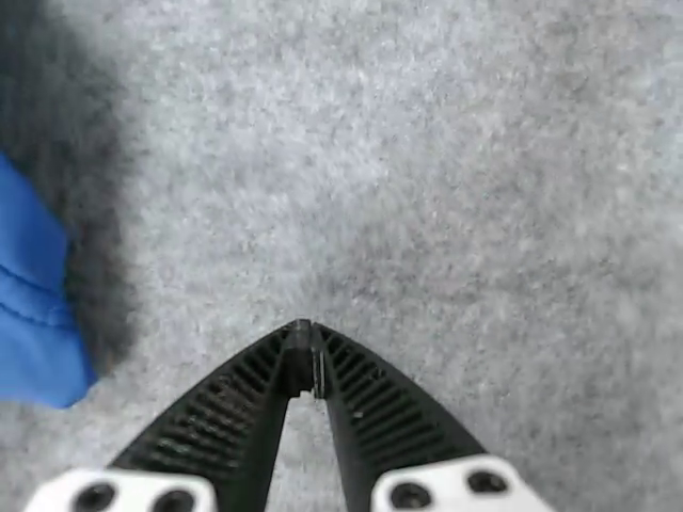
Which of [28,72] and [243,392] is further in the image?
[28,72]

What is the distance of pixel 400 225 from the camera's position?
0.455 ft

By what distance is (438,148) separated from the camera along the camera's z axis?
138 millimetres

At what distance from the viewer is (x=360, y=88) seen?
13.7 centimetres

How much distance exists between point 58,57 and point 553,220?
0.479 feet

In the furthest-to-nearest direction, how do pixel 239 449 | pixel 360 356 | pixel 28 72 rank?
pixel 28 72
pixel 360 356
pixel 239 449

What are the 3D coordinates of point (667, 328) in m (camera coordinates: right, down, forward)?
(0.099, 0.023, 0.143)

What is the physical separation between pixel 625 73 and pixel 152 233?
5.60 inches

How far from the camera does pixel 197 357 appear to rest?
13.9cm

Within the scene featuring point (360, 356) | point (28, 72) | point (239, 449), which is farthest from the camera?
point (28, 72)

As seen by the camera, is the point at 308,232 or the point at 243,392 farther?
the point at 308,232

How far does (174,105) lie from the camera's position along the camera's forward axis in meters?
0.136

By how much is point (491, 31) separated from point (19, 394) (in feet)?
0.508

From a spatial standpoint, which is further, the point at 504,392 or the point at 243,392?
the point at 504,392

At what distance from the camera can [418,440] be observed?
0.086 metres

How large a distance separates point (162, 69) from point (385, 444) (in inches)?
4.44

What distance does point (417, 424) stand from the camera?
0.293 ft

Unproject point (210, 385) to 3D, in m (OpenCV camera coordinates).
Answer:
(-0.024, 0.027, 0.099)

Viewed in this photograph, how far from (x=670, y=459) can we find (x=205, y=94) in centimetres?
17.4

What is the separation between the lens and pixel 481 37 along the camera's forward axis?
0.137 m

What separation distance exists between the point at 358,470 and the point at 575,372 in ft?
0.297

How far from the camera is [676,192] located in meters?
0.141

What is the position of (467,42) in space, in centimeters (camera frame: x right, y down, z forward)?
(3.9, -5.9, 13.7)
